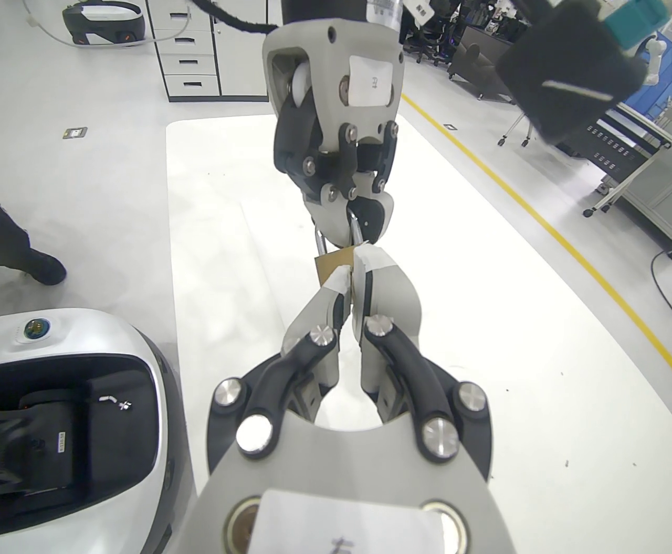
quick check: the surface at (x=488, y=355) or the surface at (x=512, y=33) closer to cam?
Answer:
The surface at (x=488, y=355).
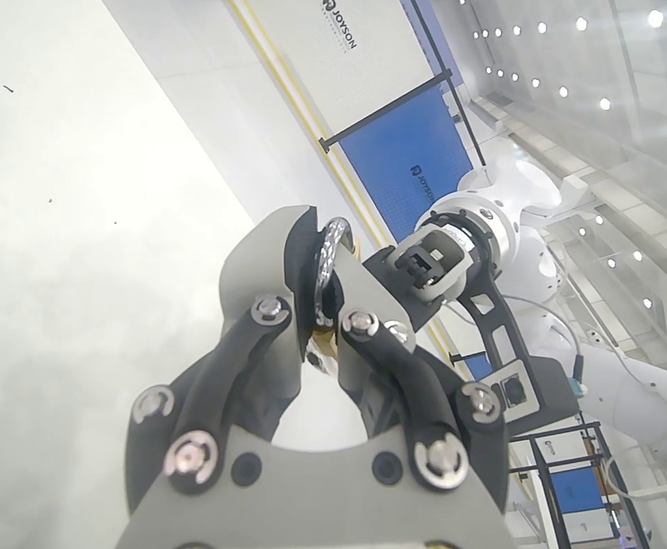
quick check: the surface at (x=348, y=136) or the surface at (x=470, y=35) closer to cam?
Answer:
The surface at (x=348, y=136).
